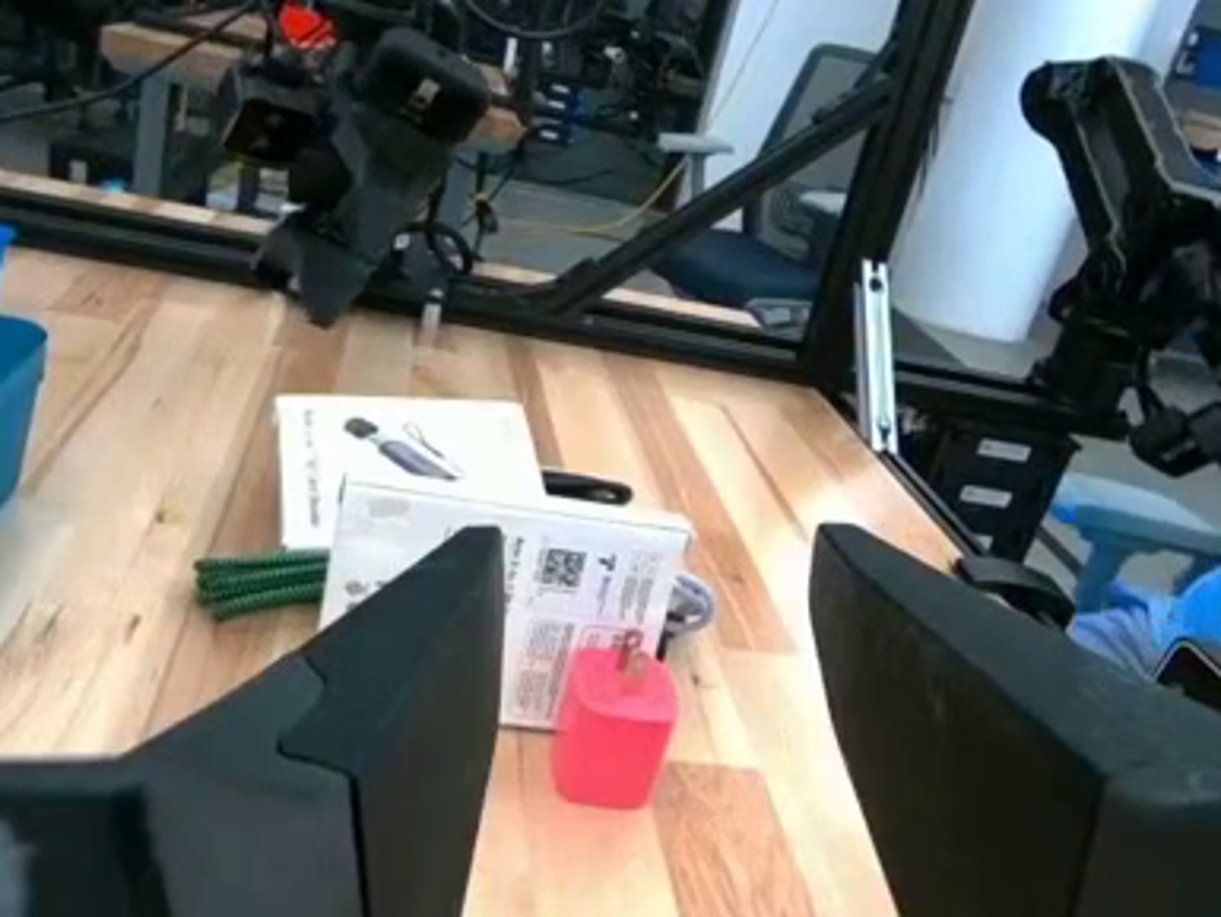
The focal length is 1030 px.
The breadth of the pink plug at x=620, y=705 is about 0.035 m.
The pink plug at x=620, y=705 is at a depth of 0.323 m.
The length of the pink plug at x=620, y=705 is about 0.054 m.
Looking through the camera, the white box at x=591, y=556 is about 0.331 m away.
